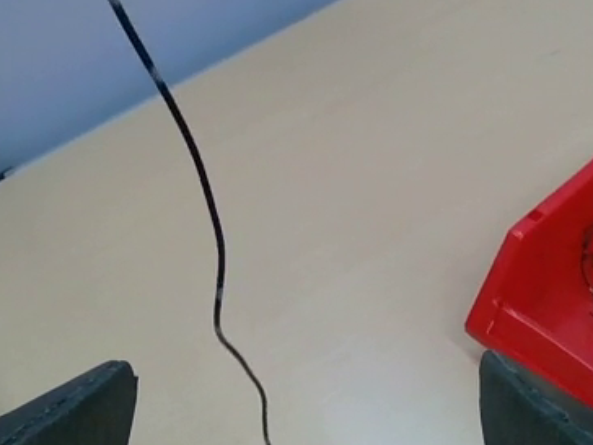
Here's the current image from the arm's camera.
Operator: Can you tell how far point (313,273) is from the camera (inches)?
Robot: Around 17.9 inches.
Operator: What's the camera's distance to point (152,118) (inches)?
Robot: Point (152,118) sits about 24.6 inches away.
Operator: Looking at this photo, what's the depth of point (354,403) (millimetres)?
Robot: Estimated at 379 millimetres.
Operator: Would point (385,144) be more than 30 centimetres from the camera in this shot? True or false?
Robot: True.
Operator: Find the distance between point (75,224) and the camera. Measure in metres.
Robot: 0.549 metres or so.
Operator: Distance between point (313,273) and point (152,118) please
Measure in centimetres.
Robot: Roughly 26.1 centimetres.
